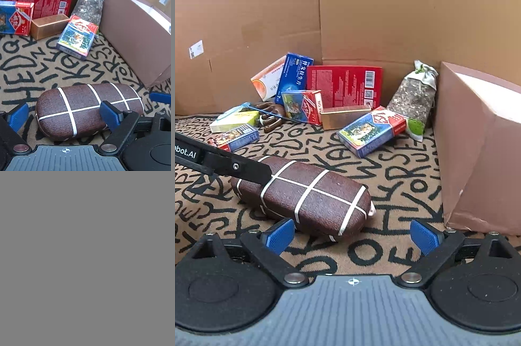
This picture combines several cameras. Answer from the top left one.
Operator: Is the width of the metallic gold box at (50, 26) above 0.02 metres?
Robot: yes
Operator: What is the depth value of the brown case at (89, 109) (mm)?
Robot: 146 millimetres
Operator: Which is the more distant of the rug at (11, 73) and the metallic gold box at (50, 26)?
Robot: the metallic gold box
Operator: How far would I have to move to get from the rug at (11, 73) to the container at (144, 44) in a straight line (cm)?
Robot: 25.1 centimetres
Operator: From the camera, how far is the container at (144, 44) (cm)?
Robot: 26.6 centimetres
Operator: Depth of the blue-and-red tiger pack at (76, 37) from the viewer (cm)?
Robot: 27.7 centimetres
